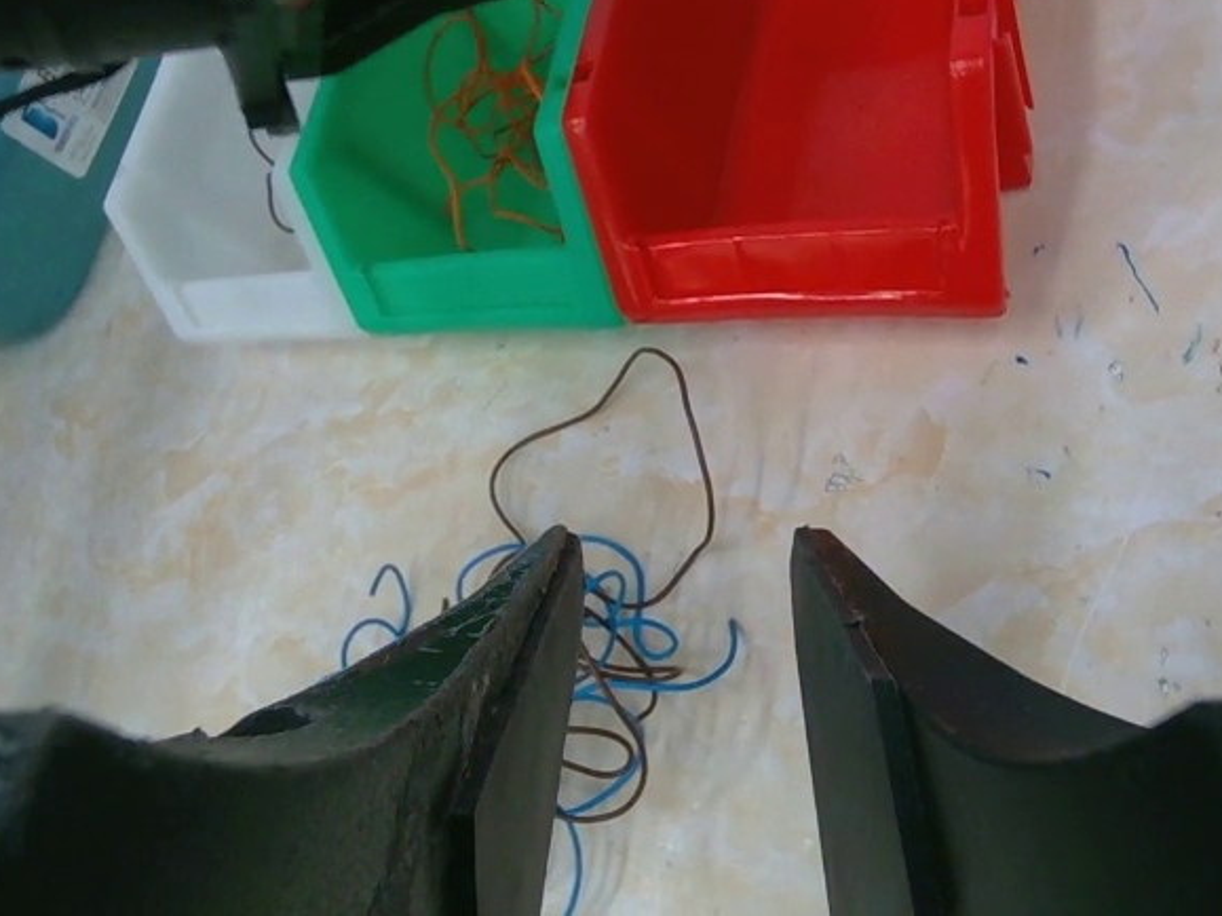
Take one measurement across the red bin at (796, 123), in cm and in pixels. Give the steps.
Real size ≈ 12.6 cm
Opposite edges: (566, 111), (1026, 111)
Size in pixels = 1026 - 566 = 460 px
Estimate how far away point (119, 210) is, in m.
0.378
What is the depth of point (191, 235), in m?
0.400
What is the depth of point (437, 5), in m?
0.310
